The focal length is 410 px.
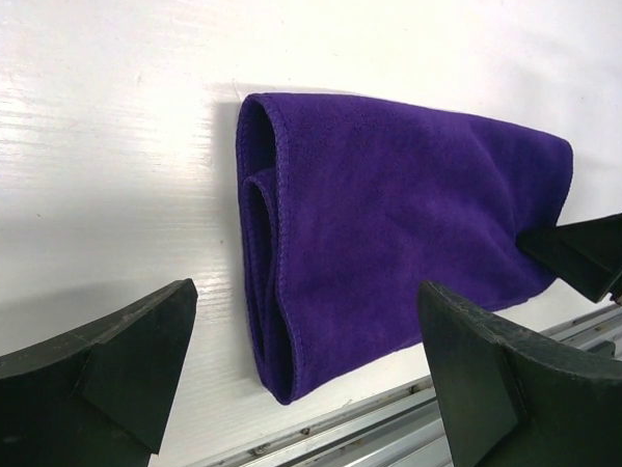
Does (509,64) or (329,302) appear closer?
(329,302)

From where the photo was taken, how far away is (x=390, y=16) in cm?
24.1

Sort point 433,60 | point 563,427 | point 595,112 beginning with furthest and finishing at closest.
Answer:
point 595,112
point 433,60
point 563,427

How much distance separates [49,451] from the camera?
7.1cm

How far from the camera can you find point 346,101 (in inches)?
8.14

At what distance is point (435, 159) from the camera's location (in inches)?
9.80

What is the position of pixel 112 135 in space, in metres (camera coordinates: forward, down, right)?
(0.163, -0.039, -0.079)

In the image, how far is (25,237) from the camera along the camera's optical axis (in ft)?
0.493

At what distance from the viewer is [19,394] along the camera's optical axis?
0.064 metres

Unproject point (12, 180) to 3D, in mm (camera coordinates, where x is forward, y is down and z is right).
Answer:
(147, -19, -106)

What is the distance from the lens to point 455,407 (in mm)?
108

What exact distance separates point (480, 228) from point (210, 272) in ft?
0.625

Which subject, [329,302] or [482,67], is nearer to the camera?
[329,302]

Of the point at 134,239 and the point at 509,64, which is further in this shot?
the point at 509,64

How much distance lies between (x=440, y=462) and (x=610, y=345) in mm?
342

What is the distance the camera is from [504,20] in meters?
0.307

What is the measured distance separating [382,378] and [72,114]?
230 mm

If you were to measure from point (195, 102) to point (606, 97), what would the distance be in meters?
0.459

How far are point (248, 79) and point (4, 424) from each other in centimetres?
16.8

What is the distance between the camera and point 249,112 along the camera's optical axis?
0.611 feet

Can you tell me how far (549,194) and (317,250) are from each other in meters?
0.248

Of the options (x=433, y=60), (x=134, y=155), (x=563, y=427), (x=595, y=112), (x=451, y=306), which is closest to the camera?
(x=563, y=427)

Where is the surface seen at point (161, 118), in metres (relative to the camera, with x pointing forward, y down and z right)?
(0.173, -0.048, -0.063)
